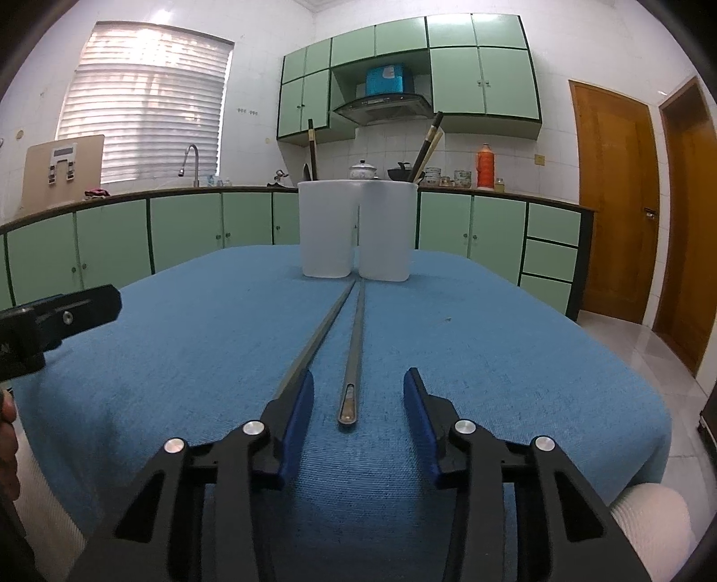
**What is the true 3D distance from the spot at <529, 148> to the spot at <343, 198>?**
Approx. 2.253 meters.

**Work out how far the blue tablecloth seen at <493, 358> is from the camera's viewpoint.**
Approx. 0.158 meters.

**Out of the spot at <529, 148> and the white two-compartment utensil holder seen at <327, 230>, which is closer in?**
The white two-compartment utensil holder seen at <327, 230>.

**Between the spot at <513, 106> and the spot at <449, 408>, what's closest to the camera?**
The spot at <449, 408>.

